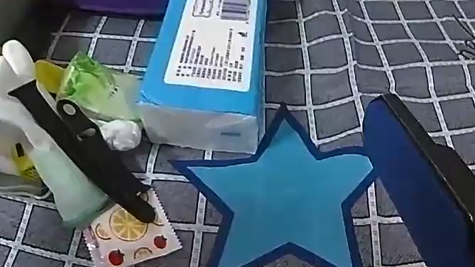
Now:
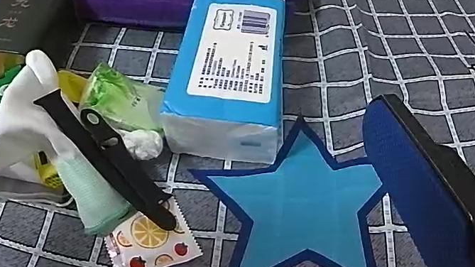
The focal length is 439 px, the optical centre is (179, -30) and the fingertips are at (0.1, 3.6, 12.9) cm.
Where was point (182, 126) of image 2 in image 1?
[160, 115]
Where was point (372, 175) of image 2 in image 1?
[359, 167]
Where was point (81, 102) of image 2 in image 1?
[58, 93]
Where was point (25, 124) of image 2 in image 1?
out of view
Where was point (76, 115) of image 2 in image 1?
[52, 106]
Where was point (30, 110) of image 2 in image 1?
[5, 101]
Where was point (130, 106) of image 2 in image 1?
[107, 96]
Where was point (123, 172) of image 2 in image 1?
[100, 163]
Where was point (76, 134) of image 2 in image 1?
[52, 125]
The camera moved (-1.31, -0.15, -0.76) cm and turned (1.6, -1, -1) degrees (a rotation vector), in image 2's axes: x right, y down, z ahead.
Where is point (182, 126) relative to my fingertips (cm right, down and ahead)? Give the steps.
Match in image 1: (160, 115)
Lens distortion: too large to triangulate
Depth ~ 31.7 cm
Right of the camera ~ 0.2 cm
Down from the camera ~ 11.8 cm
From the fingertips = (right, down, depth) - fingertips = (0.2, 11.8, 31.7) - (0.1, 3.6, 12.9) = (0.1, 8.2, 18.8) cm
If I closed now, would that point be between the fingertips? no
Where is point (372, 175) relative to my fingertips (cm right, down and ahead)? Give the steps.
Match in image 1: (359, 167)
Lens distortion: too large to triangulate
Depth ~ 29.1 cm
Right of the camera ~ 15.0 cm
Down from the camera ~ 16.0 cm
From the fingertips = (right, down, depth) - fingertips = (15.0, 16.0, 29.1) - (0.1, 3.6, 12.9) = (14.9, 12.4, 16.2) cm
If I closed now, would that point be between the fingertips? no
